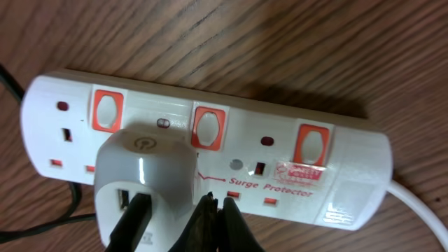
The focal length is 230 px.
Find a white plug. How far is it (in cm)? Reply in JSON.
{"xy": [145, 161], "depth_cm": 9.4}
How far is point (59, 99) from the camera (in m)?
0.119
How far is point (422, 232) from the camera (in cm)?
16.5
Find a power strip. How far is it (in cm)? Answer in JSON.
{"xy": [299, 161], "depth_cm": 11.9}
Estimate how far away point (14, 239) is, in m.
0.218
